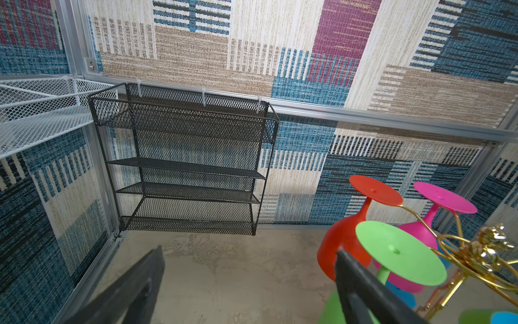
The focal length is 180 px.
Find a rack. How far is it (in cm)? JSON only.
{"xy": [213, 181], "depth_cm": 54.5}
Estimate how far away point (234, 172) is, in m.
0.476
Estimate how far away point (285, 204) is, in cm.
63.4
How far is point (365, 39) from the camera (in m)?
0.439
